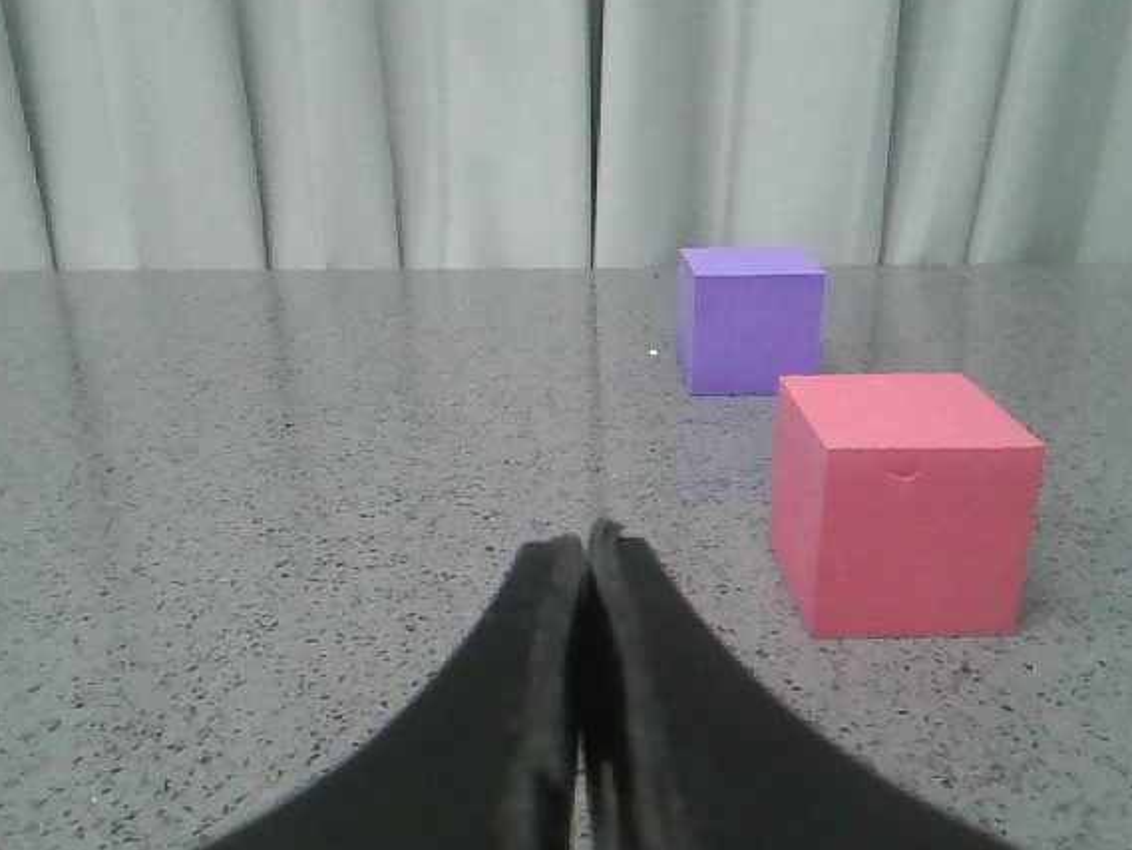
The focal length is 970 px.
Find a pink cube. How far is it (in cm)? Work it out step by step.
Location: (906, 476)
Endpoints: (772, 504), (1035, 504)
Apparent size = 1035 − 772 = 263 px
True size ≈ 7.9 cm
Depth = focal length × true size / apparent size = 970 × 7.9 / 263 = 29.1 cm
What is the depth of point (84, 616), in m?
0.300
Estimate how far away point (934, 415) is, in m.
0.286
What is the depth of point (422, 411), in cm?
45.7
